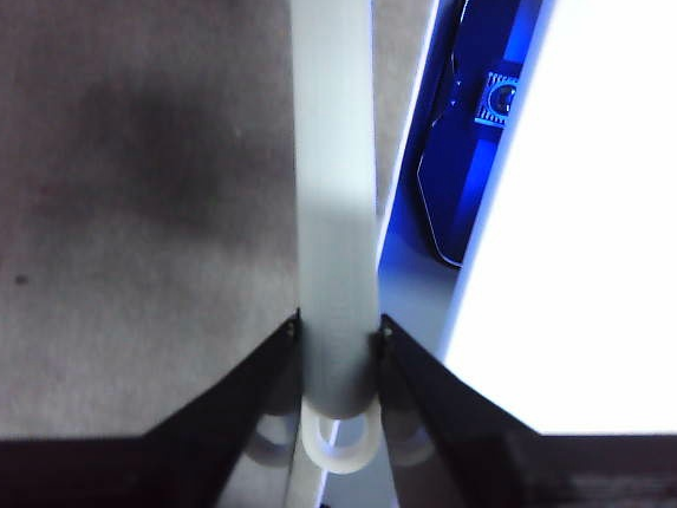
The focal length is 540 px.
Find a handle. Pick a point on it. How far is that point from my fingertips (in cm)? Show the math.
Where the fingertips would meet: at (344, 354), depth ≈ 12.3 cm
Handle: at (334, 178), depth ≈ 11.4 cm
Ahead = object depth - fingertip depth = 11.4 - 12.3 = -0.9 cm
Right of the fingertips ≈ -0.2 cm
Down from the fingertips ≈ -4.0 cm
Distance = √(ahead² + right² + down²) = √((-0.9)² + (-0.2)² + (-4.0)²) = 4.1 cm
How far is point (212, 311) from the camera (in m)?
0.24
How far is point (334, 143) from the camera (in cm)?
11.3
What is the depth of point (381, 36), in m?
0.22
